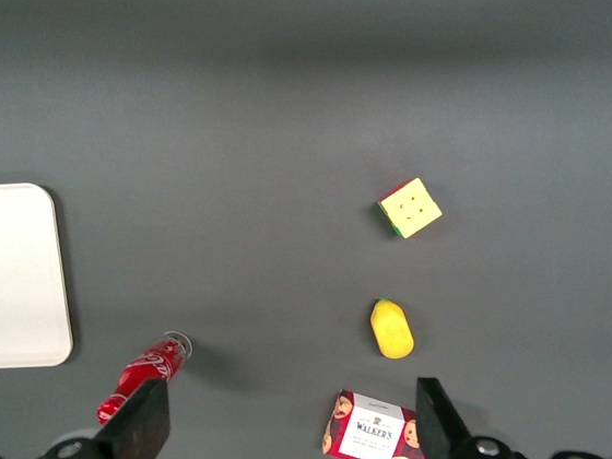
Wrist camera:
Say whether the bottle is less than 300 mm from the pincer tips.
(1) No (2) Yes
1
